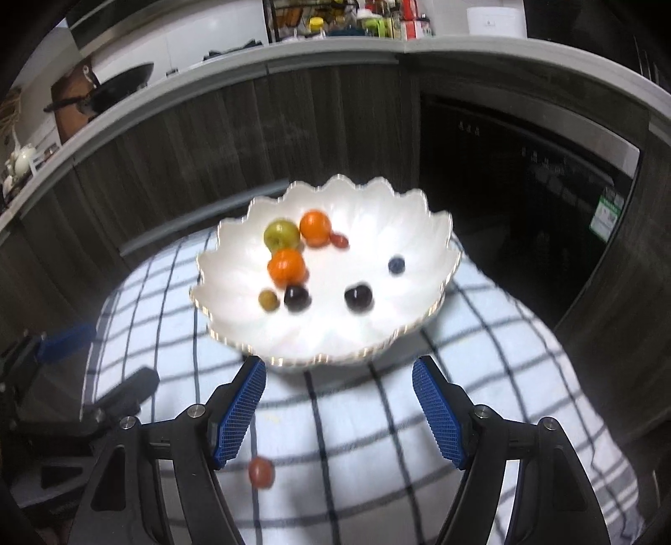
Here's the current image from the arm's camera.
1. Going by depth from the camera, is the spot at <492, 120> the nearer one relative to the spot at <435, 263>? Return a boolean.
False
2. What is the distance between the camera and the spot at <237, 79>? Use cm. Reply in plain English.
Looking through the camera, the spot at <237, 79> is about 42.2 centimetres away.
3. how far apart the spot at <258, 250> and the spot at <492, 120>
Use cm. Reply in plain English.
The straight-line distance between the spot at <258, 250> and the spot at <492, 120> is 51.7 centimetres.
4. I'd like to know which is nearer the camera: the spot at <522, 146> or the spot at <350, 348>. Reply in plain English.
Comparing the spot at <522, 146> and the spot at <350, 348>, the smaller distance from the camera belongs to the spot at <350, 348>.
